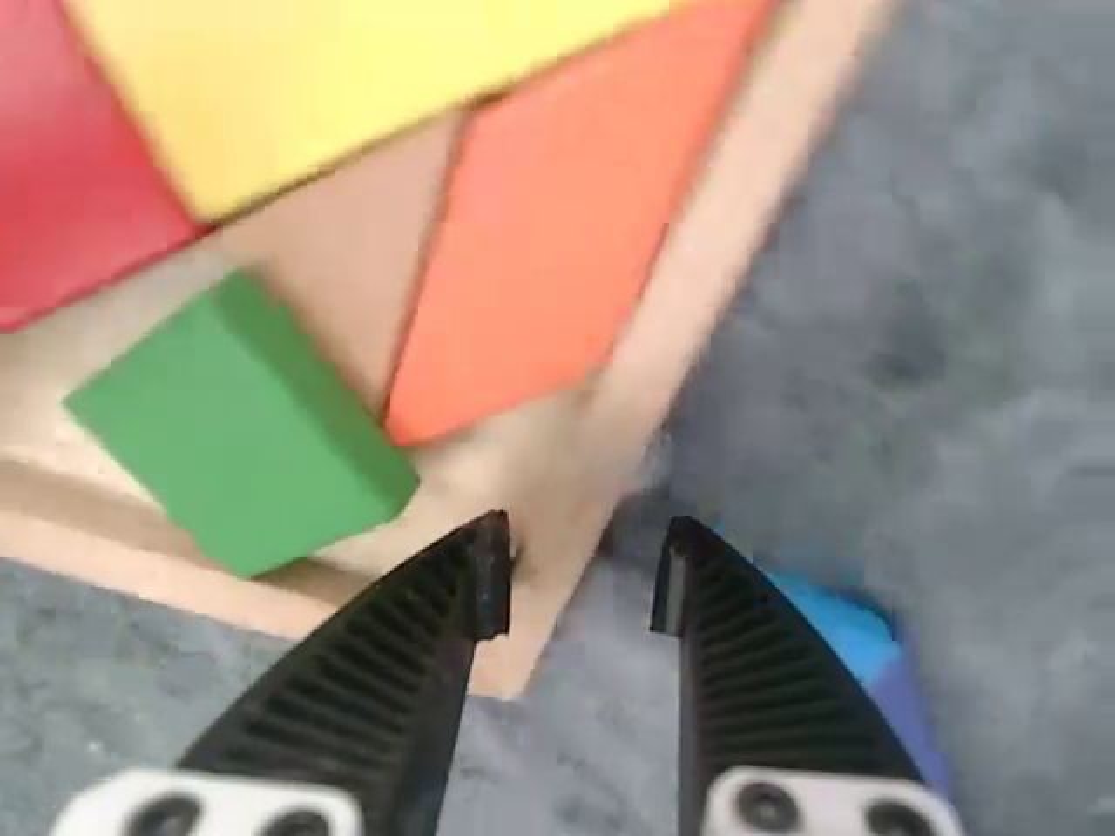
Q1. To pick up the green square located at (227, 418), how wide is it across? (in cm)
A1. 3.2 centimetres

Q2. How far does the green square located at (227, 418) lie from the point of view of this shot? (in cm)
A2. 10.7 centimetres

